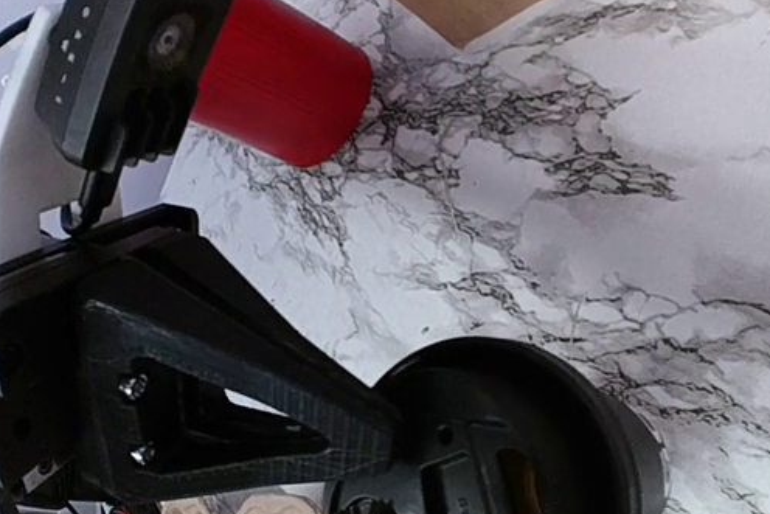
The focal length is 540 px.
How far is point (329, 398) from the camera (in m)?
0.115
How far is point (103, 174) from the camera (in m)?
0.123
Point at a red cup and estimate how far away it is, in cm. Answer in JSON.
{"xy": [283, 86], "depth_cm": 32.9}
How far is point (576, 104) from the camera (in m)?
0.246
